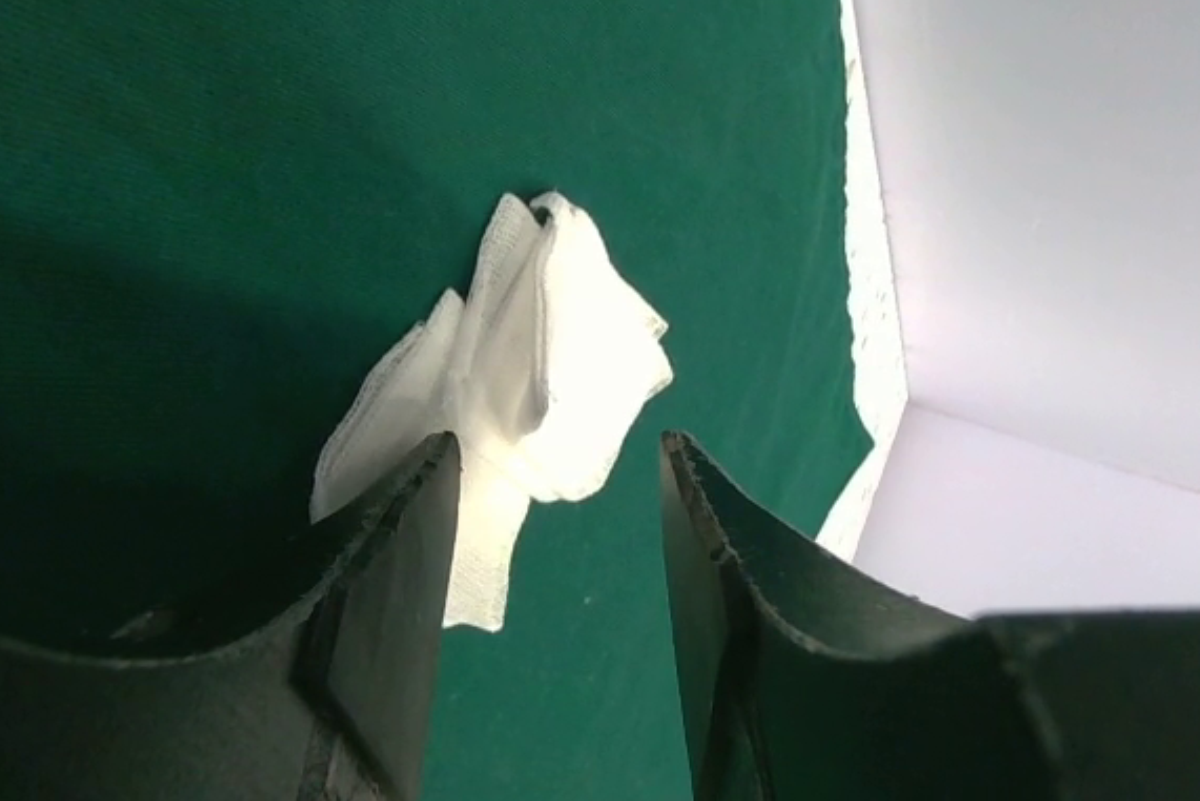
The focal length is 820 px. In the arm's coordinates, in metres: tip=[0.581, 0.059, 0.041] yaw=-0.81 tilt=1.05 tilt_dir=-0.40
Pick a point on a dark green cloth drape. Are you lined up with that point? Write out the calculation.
Dark green cloth drape: pixel (253, 45)
Going straight down, the gripper lands at: (476, 407)
Gap right in the picture ≈ -0.034 m
Gap up in the picture ≈ 0.072 m
Picture right, in the arm's axes = (cos(yaw), sin(yaw)) = (cos(-0.81), sin(-0.81)) = (0.689, -0.724)
Picture up, in the arm's axes = (-sin(yaw), cos(yaw)) = (0.724, 0.689)
Move = gap right × picture right + gap up × picture up = -0.034 × (0.689, -0.724) + 0.072 × (0.724, 0.689) = (0.029, 0.074) m
Target = tip + move = (0.581, 0.059) + (0.029, 0.074) = (0.610, 0.133) m
Distance to move = √(0.029² + 0.074²) = 0.079 m
Lined up (within 0.02 m)? 0.079 ≥ 0.02, so no
